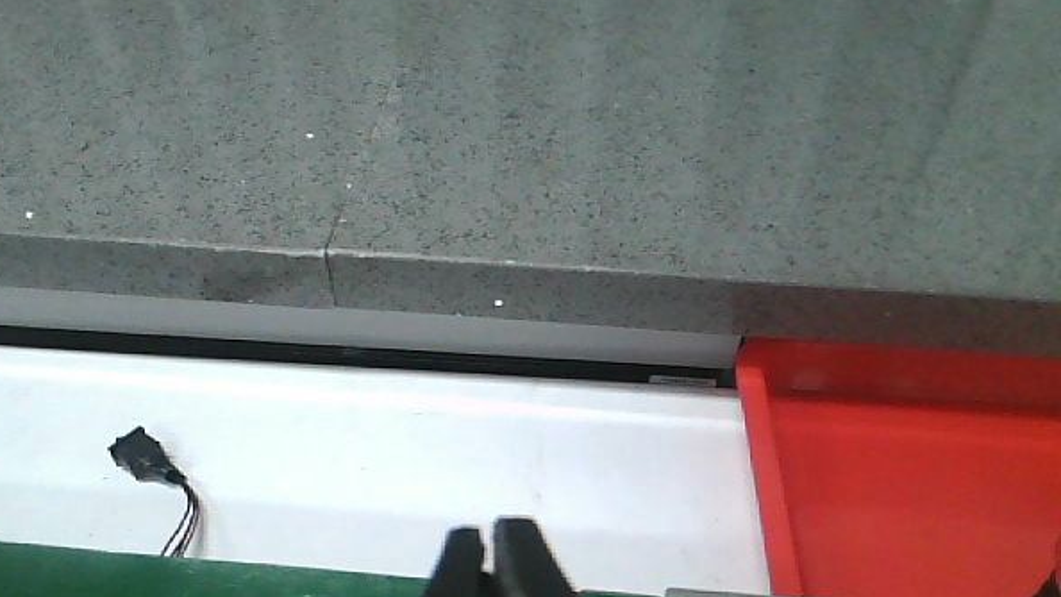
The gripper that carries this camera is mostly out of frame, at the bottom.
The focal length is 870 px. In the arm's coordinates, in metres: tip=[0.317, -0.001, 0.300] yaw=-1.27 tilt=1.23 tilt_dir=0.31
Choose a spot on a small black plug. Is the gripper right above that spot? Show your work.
Small black plug: pixel (138, 453)
Where the gripper would land: below the image
Offset right in the image ≈ -0.201 m
Offset up in the image ≈ 0.262 m
Image right, in the arm's axes = (cos(yaw), sin(yaw)) = (cos(-1.27), sin(-1.27)) = (0.296, -0.955)
Image up, in the arm's axes = (-sin(yaw), cos(yaw)) = (0.955, 0.296)
Move = offset right × image right + offset up × image up = -0.201 × (0.296, -0.955) + 0.262 × (0.955, 0.296) = (0.191, 0.270) m
Goal = tip + move = (0.317, -0.001) + (0.191, 0.270) = (0.508, 0.269) m
Distance to move = √(0.191² + 0.270²) = 0.331 m
Lined up (within 0.02 m)? 0.331 ≥ 0.02, so no
